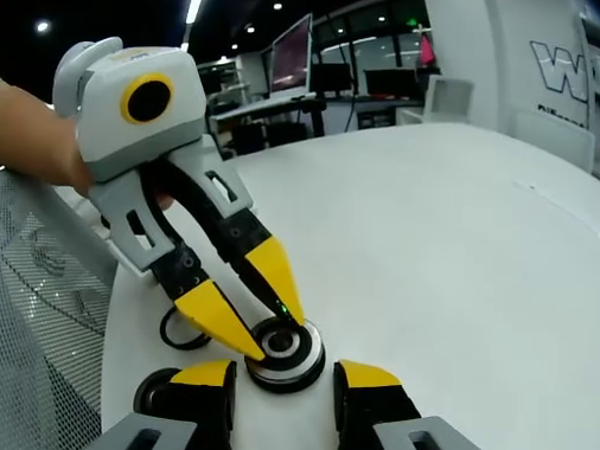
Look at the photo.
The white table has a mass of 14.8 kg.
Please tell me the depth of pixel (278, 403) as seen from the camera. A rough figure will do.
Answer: Roughly 4 inches from the viewpoint.
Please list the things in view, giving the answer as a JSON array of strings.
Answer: ["hand-held gripper with yellow fingertips", "second gripper's fingers", "round metal and black part", "black ring", "white table", "mesh chair", "monitor", "desk", "ceiling lights", "person's arm"]
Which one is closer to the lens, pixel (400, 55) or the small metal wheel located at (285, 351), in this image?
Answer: Going with the small metal wheel located at (285, 351).
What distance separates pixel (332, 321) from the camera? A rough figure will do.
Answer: Around 6 inches.
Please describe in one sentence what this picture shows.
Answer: A hand-held grey gripper with yellow fingertips touches a round metal and black part on a white table in an office, while the fingers of a second gripper are visible at the bottom edge.
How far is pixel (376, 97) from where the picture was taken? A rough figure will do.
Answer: Close to 75 inches.
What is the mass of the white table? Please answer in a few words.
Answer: 14.8 kg
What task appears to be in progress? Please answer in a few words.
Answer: Handling a round metal part
